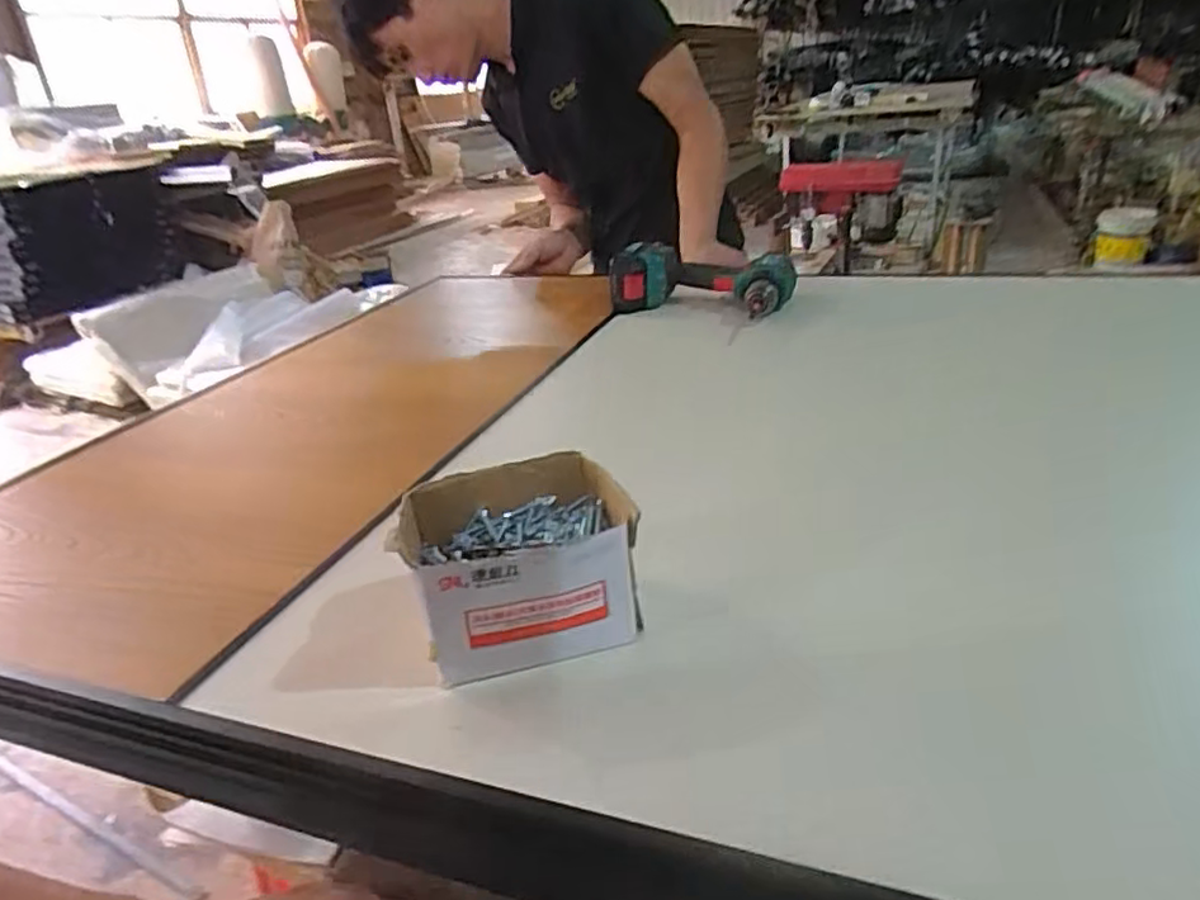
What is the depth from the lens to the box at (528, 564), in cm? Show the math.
Edges: (406, 566), (639, 511)
Physical size parallel to the image plane ≈ 13.8 cm
Apparent size = √((639 − 406)² + (566 − 511)²) = 239 px
Focal length ≈ 770 px
Distance = focal length × physical size / apparent size = 770 × 13.8 / 239 = 44.5 cm
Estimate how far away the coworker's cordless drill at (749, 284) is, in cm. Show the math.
Edges: (609, 276), (796, 285)
Physical size parallel to the image plane ≈ 24.6 cm
Apparent size = √((796 − 609)² + (285 − 276)²) = 187 px
Distance = focal length × physical size / apparent size = 770 × 24.6 / 187 = 101.3 cm
